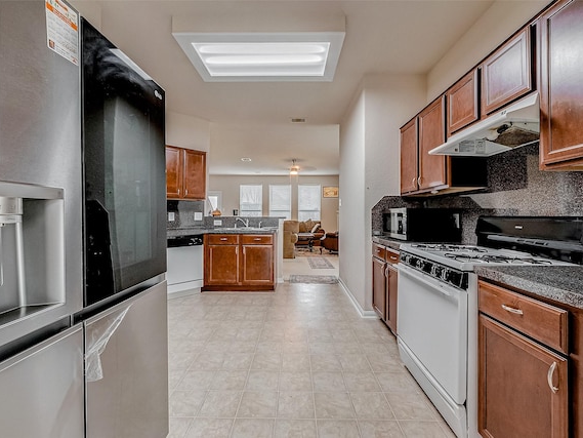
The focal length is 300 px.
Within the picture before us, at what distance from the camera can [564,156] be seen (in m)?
1.29

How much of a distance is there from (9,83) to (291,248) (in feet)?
23.4

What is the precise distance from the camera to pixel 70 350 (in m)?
0.77

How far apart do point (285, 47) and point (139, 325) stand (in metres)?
2.41

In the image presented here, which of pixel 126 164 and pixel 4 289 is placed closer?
pixel 4 289

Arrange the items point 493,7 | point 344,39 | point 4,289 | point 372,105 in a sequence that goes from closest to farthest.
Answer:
point 4,289 → point 493,7 → point 344,39 → point 372,105

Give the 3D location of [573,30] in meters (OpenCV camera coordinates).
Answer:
(1.16, -0.78, 1.24)

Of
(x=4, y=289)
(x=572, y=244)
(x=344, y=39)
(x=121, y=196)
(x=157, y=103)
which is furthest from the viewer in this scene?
(x=344, y=39)

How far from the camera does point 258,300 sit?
13.1ft

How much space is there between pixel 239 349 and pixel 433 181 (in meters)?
2.14

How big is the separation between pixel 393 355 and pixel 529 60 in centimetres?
212

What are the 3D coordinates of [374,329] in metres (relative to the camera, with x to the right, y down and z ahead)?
(0.80, 1.07, 2.92)

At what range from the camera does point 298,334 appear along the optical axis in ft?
9.30

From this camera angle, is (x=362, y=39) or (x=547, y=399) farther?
(x=362, y=39)

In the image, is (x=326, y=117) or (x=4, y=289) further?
(x=326, y=117)

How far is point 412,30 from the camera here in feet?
8.11

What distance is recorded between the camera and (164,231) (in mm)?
1316

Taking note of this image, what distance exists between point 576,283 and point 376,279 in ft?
6.57

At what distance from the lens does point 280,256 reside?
5059 mm

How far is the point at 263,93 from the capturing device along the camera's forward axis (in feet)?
12.1

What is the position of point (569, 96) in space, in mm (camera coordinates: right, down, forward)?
(1168, -513, 1267)

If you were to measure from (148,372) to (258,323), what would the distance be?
2.04m

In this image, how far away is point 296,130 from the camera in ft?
17.6
